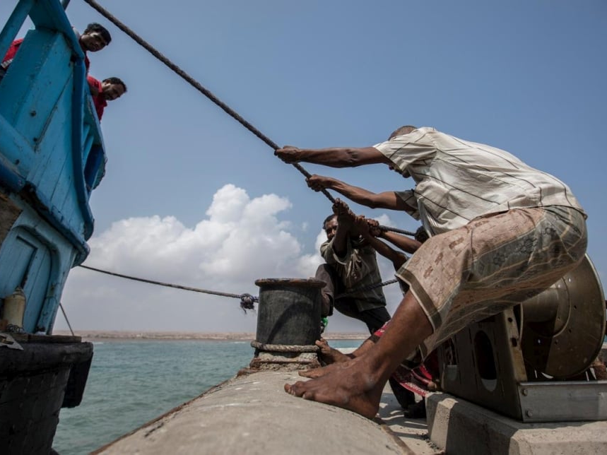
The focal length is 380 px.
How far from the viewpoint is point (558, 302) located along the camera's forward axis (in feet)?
7.68

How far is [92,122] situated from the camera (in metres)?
4.42

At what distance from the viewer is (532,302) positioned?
91.9 inches

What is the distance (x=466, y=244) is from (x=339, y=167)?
1237 millimetres

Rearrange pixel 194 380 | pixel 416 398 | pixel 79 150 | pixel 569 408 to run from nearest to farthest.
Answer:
1. pixel 569 408
2. pixel 79 150
3. pixel 416 398
4. pixel 194 380

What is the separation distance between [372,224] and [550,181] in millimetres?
2232

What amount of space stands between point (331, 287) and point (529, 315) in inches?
82.7

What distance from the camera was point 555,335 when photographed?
2329 mm

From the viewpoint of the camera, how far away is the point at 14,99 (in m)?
2.97

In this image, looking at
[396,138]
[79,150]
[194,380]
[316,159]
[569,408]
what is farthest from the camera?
[194,380]

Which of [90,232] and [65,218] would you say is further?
[90,232]

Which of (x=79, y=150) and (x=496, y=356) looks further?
(x=79, y=150)

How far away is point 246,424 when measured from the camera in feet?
3.40

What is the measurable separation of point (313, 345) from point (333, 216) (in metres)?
2.06

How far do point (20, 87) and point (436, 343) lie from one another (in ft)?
11.8

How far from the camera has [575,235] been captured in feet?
6.18

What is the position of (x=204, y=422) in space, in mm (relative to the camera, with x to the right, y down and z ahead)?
(-276, 544, 1052)

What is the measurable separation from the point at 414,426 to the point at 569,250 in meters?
2.22

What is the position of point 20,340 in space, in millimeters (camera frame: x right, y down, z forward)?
(-2000, 803, 2647)

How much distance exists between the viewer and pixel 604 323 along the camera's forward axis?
2.17 meters

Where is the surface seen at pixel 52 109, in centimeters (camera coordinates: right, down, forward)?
(-224, -106, 334)

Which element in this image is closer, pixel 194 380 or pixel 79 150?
pixel 79 150

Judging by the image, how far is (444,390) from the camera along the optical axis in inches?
107
